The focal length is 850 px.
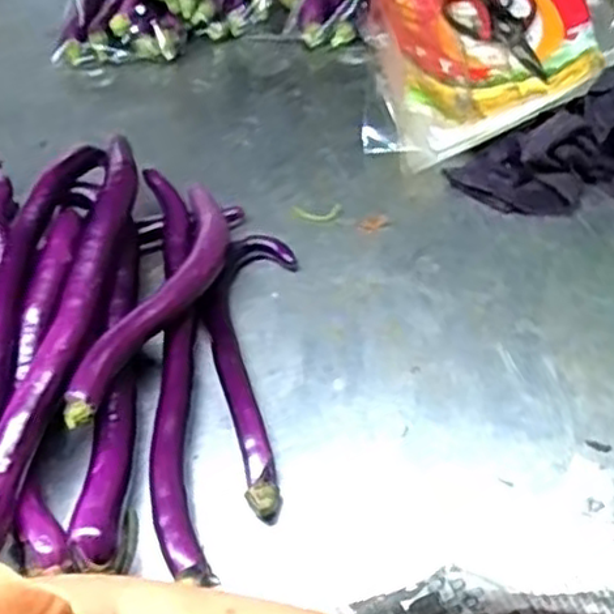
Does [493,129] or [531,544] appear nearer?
[531,544]

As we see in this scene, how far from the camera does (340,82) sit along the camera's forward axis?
91.1 cm

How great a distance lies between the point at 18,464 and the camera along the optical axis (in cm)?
56.7

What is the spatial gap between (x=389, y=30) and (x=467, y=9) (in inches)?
3.56

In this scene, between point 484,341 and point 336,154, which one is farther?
point 336,154

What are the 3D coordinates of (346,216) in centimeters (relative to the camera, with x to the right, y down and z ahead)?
(3.6, -7.8, 76.0)

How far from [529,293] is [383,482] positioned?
0.669 ft

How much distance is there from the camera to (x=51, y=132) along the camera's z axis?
0.93 meters

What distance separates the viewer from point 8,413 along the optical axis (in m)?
0.59

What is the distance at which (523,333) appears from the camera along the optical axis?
2.128ft

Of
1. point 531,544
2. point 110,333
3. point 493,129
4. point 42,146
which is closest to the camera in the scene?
point 531,544

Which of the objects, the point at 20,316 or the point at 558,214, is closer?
the point at 20,316

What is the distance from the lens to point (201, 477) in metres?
0.60

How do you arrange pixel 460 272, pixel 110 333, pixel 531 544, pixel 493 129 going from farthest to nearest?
1. pixel 493 129
2. pixel 460 272
3. pixel 110 333
4. pixel 531 544

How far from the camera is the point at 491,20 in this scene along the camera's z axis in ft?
3.00

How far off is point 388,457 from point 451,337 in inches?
4.57

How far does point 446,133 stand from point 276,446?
345mm

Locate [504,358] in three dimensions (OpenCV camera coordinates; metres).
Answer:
(0.149, 0.039, 0.632)

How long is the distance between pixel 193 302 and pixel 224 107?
1.074 feet

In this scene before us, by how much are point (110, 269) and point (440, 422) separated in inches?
10.84

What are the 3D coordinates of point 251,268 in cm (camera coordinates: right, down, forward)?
(-4.5, -3.0, 73.2)

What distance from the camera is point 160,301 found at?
652 mm

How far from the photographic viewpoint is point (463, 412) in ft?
1.99
